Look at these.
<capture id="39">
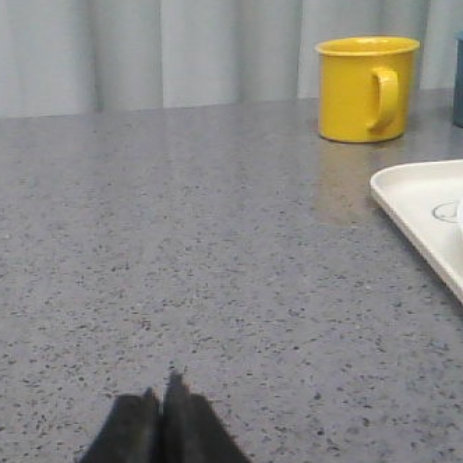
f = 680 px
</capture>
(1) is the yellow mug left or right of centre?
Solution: Right.
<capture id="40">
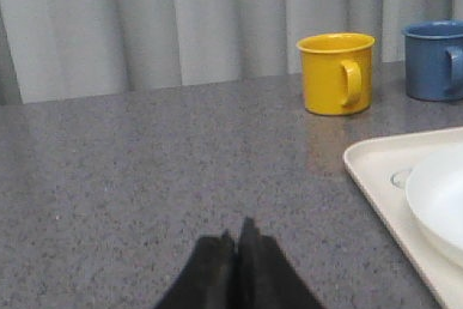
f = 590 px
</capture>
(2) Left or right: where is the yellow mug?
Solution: Right.
